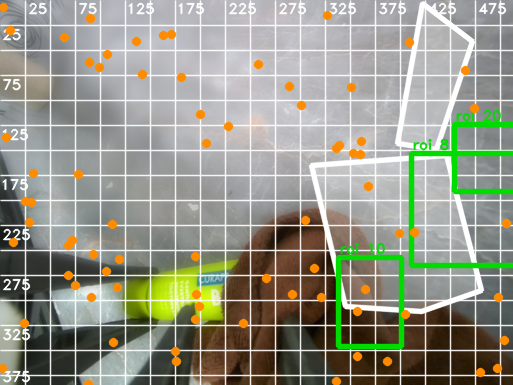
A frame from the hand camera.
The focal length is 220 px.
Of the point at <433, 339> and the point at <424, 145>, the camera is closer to the point at <433, 339>.
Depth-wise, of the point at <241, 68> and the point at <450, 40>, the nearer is the point at <450, 40>.
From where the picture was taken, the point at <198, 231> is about 18cm away.
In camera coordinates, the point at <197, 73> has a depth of 21cm.
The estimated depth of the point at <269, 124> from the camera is 17cm.
